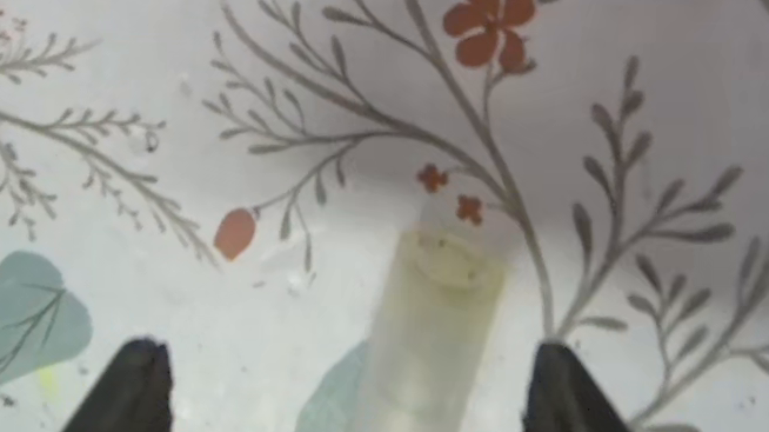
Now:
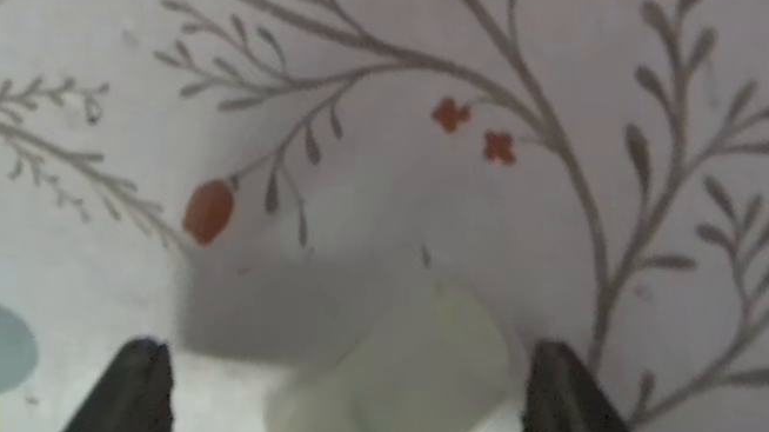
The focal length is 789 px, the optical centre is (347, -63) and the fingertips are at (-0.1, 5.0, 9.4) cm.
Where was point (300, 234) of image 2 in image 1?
[305, 260]
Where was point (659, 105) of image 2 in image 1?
[601, 190]
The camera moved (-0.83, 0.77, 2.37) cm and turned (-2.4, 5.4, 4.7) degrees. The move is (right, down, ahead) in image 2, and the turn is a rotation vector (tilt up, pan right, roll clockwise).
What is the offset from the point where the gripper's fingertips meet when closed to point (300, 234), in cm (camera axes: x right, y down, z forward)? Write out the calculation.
Same point in image 1: (305, 260)
Lens distortion: small
Without the rotation = (305, 260) rotated by (2.4, -5.4, -4.7) degrees = (256, 230)
Disparity in x = 256 - 300 = -44 px
Pixels from centre = 256 - 347 = -91 px
Depth = (focal length × move right - pixels from centre × move ahead) / disparity = (789 × (-0.83) - (-91) × 2.37) / (-44) = (-654.87 - (-215.67)) / (-44) = -439.2 / (-44) = 10.0 cm
Right of the camera ≈ -0.6 cm
Down from the camera ≈ 3.5 cm
Offset = (right, down, depth) - fingertips = (-0.6, 3.5, 10.0) - (-0.1, 5.0, 9.4) = (-0.5, -1.5, 0.6) cm
Would closing now pinch that exact spot? maybe
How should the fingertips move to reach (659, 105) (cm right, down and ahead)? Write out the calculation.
Same point in image 1: (601, 190)
Lens distortion: small
Without the rotation = (601, 190) rotated by (2.4, -5.4, -4.7) degrees = (536, 130)
Disparity in x = 536 - 659 = -123 px
Pixels from centre = 536 - 347 = 189 px
Depth = (focal length × move right - pixels from centre × move ahead) / disparity = (789 × (-0.83) - 189 × 2.37) / (-123) = (-654.87 - 447.93) / (-123) = -1102.8 / (-123) = 9.0 cm
Right of the camera = (x - centre x) × depth / focal length = (659 - 347) × 9.0 / 789 = 3.6 cm
Down from the camera = (y - centre y) × depth / focal length = (105 - (-63)) × 9.0 / 789 = 1.9 cm
Offset = (right, down, depth) - fingertips = (3.6, 1.9, 9.0) - (-0.1, 5.0, 9.4) = (3.7, -3.1, -0.4) cm
Would closing now pinch that exact spot? no
